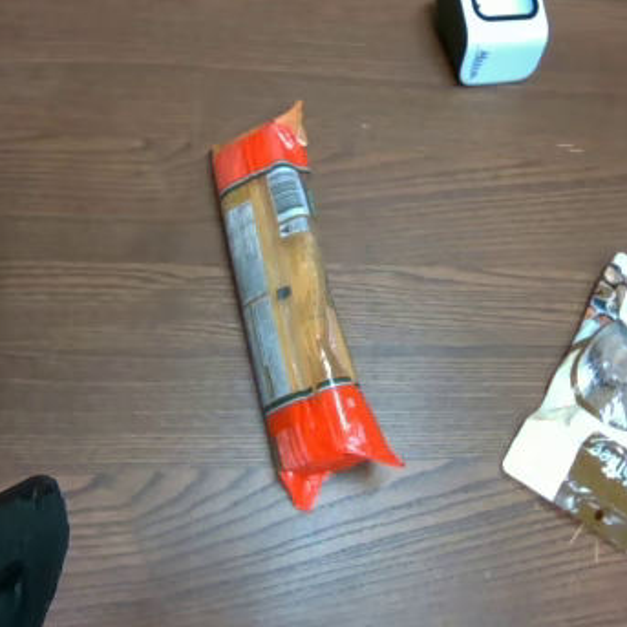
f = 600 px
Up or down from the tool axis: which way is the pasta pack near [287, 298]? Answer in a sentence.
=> It's down.
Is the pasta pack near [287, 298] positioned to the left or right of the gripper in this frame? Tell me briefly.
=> Should be left.
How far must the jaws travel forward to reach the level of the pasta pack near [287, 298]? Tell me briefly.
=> Roughly 31.6 cm ahead of the tips.
